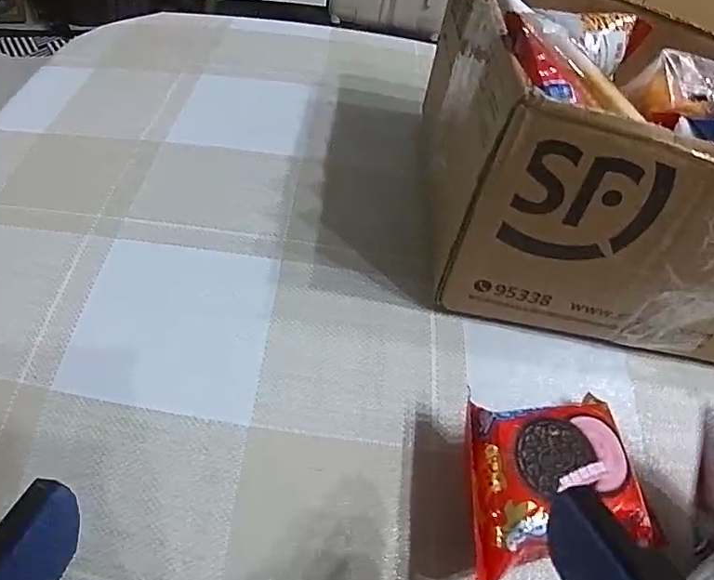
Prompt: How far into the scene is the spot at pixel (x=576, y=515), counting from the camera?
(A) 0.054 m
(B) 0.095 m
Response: B

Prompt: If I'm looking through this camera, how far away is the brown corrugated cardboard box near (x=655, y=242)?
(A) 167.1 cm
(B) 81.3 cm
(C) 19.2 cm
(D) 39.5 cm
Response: C

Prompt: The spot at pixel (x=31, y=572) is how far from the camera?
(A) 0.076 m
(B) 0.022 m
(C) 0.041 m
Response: A

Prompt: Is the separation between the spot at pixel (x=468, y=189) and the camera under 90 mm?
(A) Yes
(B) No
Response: B

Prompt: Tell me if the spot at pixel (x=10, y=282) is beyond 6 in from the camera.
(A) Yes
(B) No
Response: A

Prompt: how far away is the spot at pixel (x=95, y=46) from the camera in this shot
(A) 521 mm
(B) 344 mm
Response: B

